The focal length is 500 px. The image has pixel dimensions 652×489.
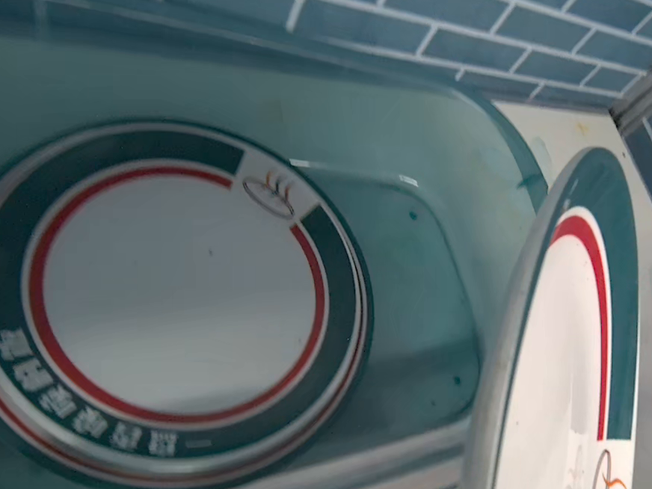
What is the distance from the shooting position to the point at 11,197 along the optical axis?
283 mm

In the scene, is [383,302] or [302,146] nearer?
[383,302]

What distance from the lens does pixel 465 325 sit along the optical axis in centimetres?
37.2

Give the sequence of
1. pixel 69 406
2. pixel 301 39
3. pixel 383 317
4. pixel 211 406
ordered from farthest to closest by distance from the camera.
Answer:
pixel 301 39 > pixel 383 317 > pixel 211 406 > pixel 69 406

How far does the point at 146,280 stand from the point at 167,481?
100mm

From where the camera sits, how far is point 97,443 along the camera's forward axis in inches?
9.78

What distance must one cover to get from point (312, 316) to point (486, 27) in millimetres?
322

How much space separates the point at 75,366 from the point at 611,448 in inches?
9.52

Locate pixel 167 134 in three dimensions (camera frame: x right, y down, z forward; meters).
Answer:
(-0.085, -0.058, 0.326)

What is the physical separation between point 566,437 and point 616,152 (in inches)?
20.54

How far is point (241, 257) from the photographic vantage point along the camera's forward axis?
32.0 centimetres

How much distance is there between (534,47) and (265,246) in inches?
14.49

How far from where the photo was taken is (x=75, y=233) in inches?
11.46

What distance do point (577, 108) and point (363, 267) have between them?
429mm

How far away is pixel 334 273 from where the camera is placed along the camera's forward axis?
32.5 cm

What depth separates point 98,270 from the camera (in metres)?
0.292

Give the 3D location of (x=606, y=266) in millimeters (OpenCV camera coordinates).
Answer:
(104, 8, 168)

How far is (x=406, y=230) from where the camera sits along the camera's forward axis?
0.393m

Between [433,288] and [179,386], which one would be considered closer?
[179,386]

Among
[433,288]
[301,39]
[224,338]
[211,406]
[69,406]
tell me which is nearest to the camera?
[69,406]

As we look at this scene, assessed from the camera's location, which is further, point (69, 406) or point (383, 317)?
point (383, 317)

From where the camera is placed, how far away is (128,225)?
30.6 cm

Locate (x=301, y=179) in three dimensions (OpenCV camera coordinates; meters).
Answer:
(-0.012, -0.038, 0.344)
